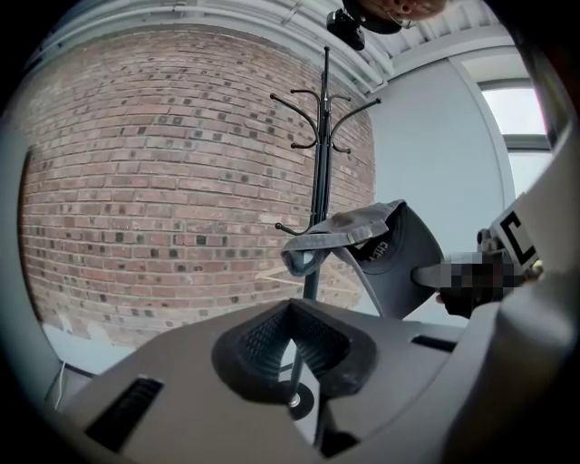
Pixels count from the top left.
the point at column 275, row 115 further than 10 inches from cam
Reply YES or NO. YES
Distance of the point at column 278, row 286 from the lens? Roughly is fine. 0.75 metres
